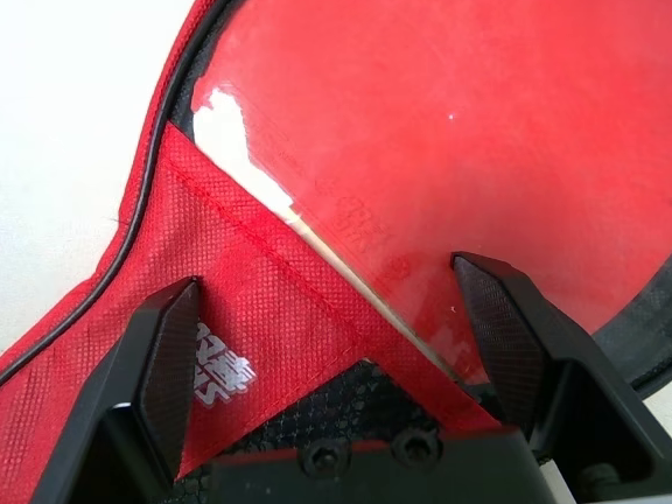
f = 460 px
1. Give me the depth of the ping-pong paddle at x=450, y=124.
14.2 centimeters
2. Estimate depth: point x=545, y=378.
8.6 centimeters
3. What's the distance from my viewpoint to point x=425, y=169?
14.2 centimeters
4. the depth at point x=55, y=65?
13.7 centimeters
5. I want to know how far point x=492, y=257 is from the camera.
14.4 centimeters
